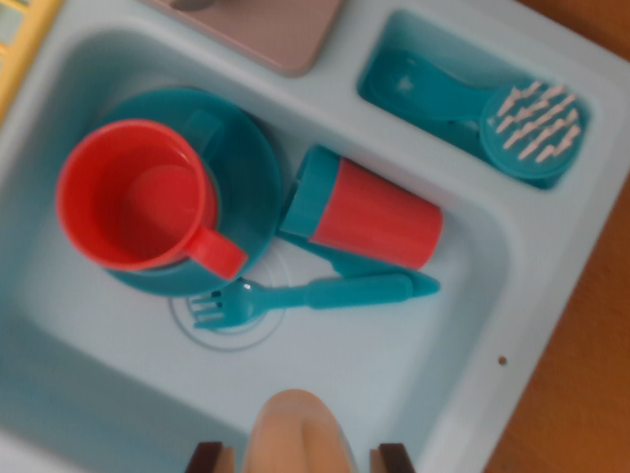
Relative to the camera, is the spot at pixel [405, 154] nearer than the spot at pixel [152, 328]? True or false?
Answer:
True.
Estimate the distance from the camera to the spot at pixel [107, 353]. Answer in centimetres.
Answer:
34.0
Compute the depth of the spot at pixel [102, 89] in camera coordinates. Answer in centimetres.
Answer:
31.7
